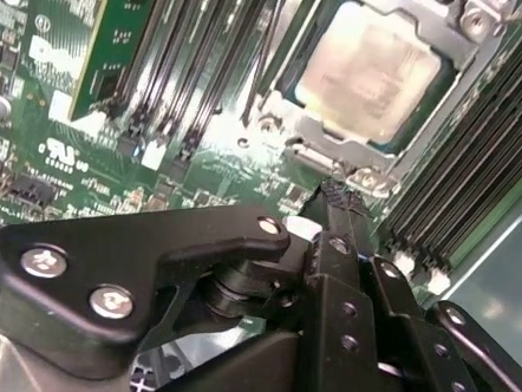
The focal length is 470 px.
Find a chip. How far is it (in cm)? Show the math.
Position in the image: (370, 71)
Opposite edges: (333, 132), (402, 18)
Size in the image = √((402 - 333)² + (132 - 18)²) = 133 px
Physical size ≈ 4.6 cm
Distance = focal length · physical size / size in the image = 470 · 4.6 / 133 = 16.3 cm
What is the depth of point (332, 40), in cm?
16.3
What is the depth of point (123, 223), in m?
0.087
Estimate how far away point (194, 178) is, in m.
0.201
